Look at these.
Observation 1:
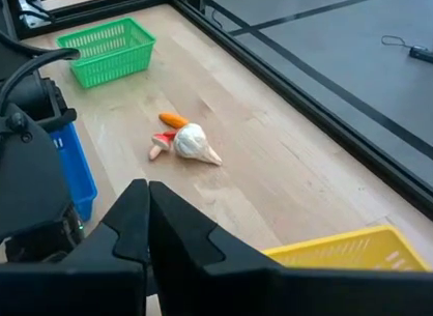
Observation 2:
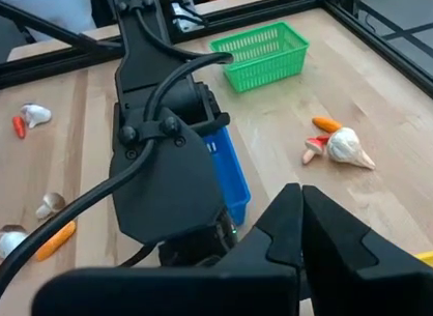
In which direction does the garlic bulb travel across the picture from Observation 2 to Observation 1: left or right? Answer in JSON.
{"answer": "left"}
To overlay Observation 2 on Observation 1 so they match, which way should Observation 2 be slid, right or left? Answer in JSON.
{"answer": "left"}
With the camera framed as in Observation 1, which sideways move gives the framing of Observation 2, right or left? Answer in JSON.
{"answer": "left"}
